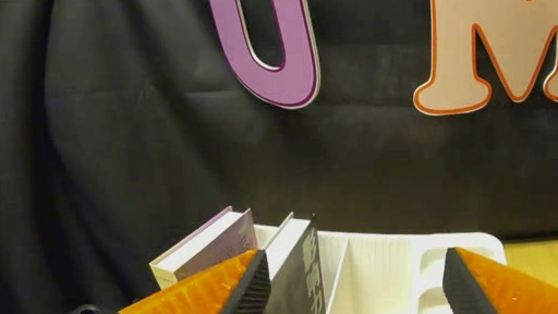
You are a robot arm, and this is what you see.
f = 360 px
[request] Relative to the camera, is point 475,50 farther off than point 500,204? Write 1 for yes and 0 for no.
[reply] 0
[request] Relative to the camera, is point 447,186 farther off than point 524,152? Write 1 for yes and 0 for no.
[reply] 1
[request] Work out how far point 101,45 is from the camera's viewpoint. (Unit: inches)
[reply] 25.1 in.
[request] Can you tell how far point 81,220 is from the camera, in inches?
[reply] 26.0 in.
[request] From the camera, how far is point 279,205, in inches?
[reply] 27.7 in.
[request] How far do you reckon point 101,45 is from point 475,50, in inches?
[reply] 27.7 in.
